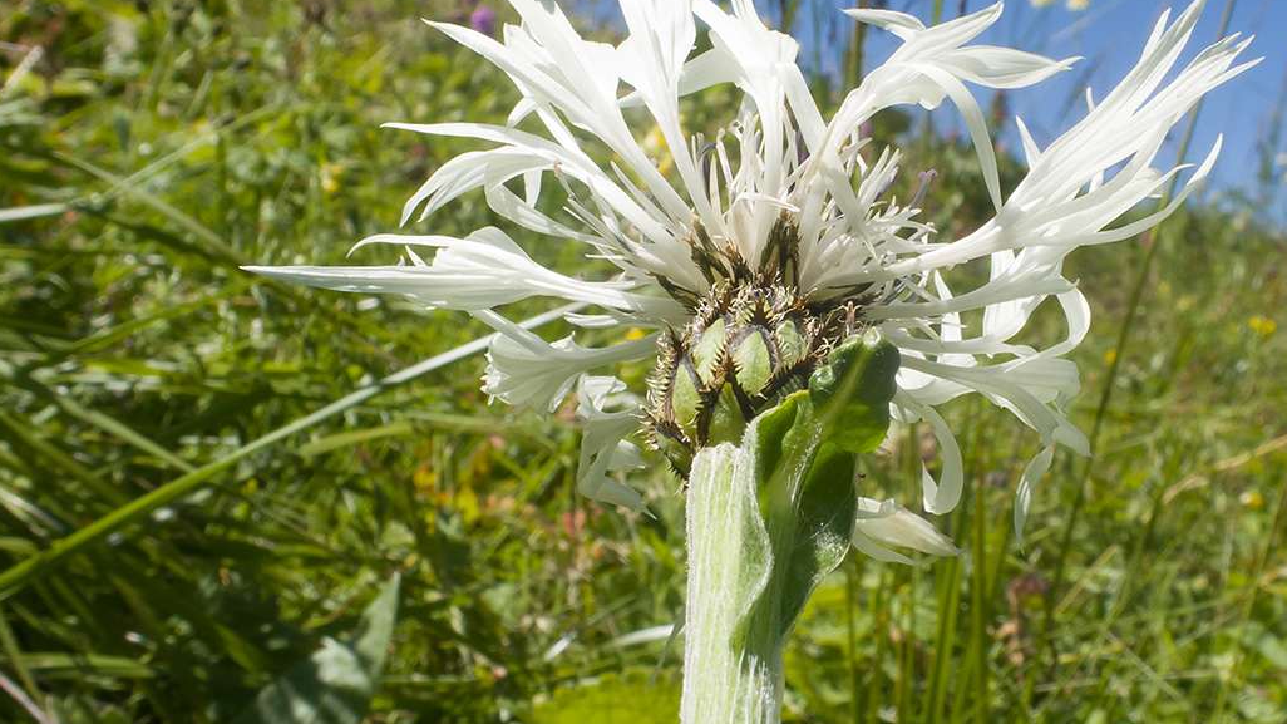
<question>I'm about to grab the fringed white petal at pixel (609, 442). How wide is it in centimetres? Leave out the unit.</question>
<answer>0.5</answer>
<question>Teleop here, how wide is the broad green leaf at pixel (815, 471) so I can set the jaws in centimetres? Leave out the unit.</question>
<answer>0.7</answer>
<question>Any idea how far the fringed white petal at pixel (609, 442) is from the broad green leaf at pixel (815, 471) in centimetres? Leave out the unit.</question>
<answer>2.9</answer>
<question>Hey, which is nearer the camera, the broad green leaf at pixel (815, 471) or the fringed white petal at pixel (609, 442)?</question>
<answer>broad green leaf</answer>
